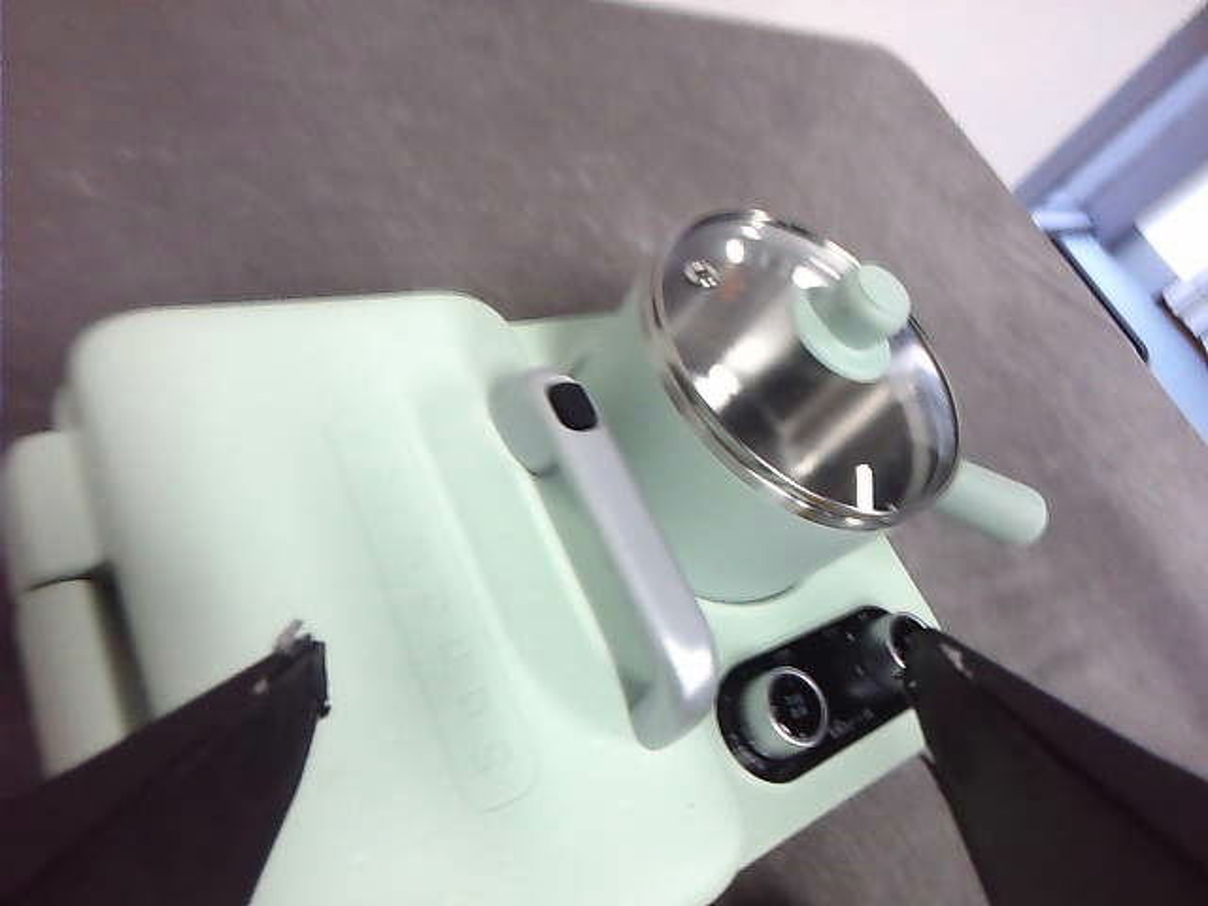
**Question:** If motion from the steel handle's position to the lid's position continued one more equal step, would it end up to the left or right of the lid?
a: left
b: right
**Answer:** b

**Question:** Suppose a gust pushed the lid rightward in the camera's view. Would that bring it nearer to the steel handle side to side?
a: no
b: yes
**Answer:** a

